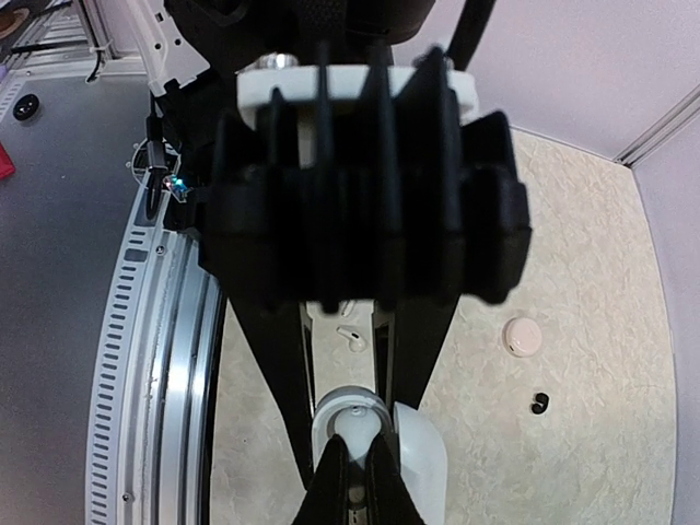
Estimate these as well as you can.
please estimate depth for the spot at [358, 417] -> 9.5 centimeters
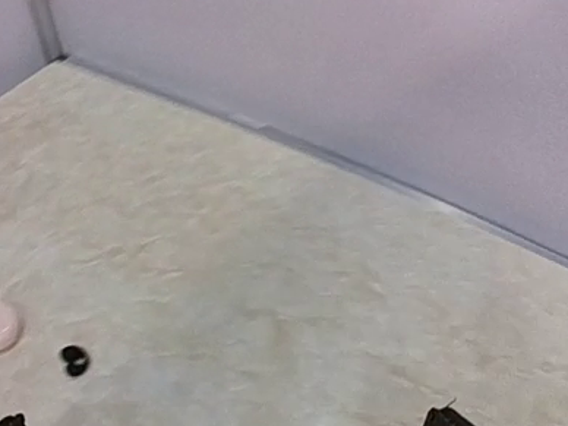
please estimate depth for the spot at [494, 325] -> 41.4 centimeters
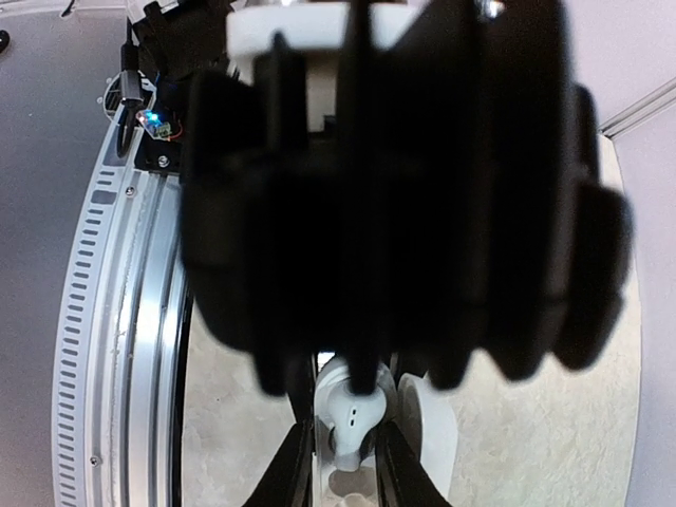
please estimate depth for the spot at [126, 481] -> 25.9 centimeters
